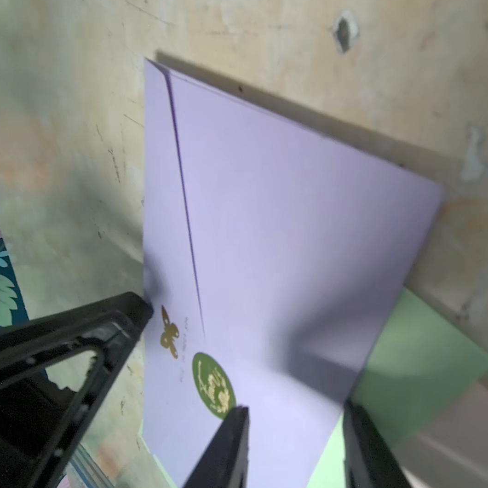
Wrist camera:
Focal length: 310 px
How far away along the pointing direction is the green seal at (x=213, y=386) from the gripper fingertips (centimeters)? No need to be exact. 4 cm
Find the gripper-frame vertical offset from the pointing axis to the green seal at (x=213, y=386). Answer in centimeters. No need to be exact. Down by 3 cm
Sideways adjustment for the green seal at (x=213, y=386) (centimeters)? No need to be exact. Left by 3 cm
